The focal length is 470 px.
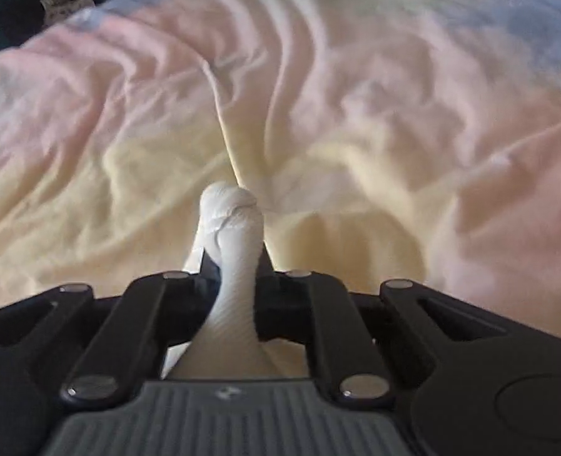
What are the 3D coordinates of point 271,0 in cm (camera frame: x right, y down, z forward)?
(-0.7, -23.3, 44.0)

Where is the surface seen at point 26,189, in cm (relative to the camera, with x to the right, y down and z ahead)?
(-17.4, -2.1, 28.7)

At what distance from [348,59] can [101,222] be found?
8.47 inches

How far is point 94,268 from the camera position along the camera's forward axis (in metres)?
0.227

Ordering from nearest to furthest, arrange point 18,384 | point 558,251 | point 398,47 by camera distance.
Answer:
1. point 18,384
2. point 558,251
3. point 398,47

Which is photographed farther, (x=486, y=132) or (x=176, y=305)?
(x=486, y=132)

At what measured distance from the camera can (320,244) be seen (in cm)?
22.0

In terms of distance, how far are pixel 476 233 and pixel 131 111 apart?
0.259m

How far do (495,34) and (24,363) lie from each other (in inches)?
15.18

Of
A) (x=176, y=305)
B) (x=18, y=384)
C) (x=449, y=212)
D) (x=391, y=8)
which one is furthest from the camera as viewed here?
(x=391, y=8)

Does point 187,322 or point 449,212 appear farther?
point 449,212

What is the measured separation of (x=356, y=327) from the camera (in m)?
0.079

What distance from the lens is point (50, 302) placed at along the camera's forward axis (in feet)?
0.266

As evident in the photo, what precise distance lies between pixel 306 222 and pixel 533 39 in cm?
25.5

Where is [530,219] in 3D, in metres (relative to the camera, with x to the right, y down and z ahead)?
(0.122, 0.001, 0.204)

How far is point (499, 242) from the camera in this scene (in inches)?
7.78

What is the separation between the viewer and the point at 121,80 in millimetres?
365

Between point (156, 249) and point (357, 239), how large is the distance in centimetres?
10.0

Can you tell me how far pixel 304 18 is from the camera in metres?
0.396

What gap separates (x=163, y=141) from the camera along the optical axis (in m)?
0.301

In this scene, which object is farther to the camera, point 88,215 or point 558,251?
point 88,215

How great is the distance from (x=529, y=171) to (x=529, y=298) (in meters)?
0.085

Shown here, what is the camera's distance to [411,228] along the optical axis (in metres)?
0.220
